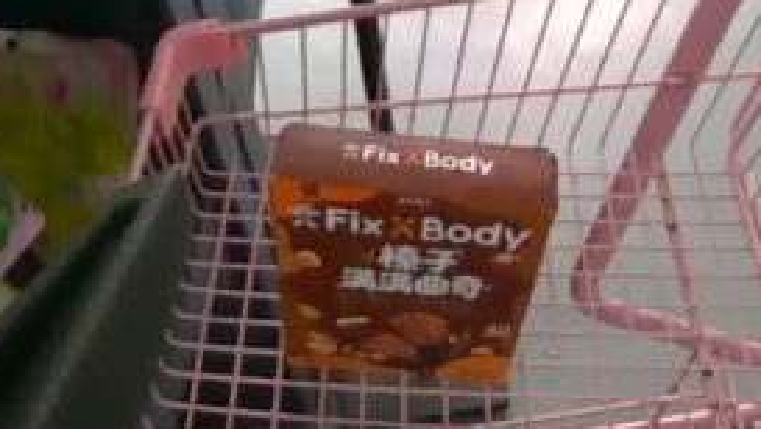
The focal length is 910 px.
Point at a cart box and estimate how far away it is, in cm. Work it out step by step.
Location: (413, 252)
Endpoints: (277, 244), (538, 269)
Apparent size = sqrt((538 - 277)^2 + (269 - 244)^2) = 262 px
Actual size ≈ 13.3 cm
Depth = focal length * actual size / apparent size = 910 * 13.3 / 262 = 46.2 cm
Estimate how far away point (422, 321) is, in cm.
50.7
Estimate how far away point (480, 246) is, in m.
0.45
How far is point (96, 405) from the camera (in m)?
0.09
